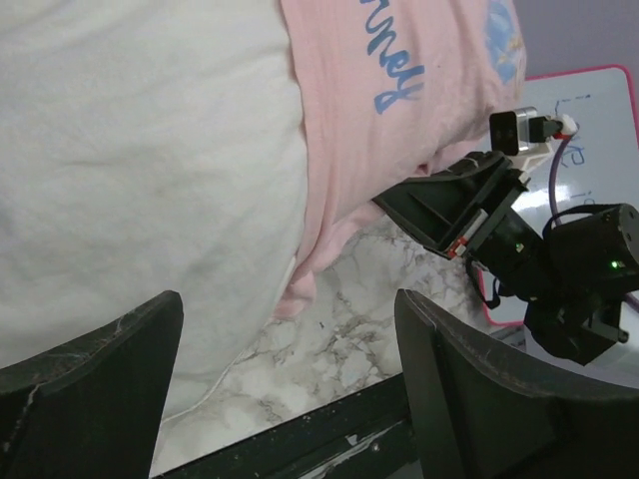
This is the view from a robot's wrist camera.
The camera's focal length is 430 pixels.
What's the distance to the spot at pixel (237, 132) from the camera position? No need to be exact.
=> approximately 0.19 m
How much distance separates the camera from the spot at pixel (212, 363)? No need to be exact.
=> approximately 0.23 m
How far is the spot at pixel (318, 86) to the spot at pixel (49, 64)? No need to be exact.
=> approximately 0.11 m
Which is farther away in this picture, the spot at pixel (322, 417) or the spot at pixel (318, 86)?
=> the spot at pixel (322, 417)
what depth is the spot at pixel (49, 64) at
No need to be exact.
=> approximately 0.15 m
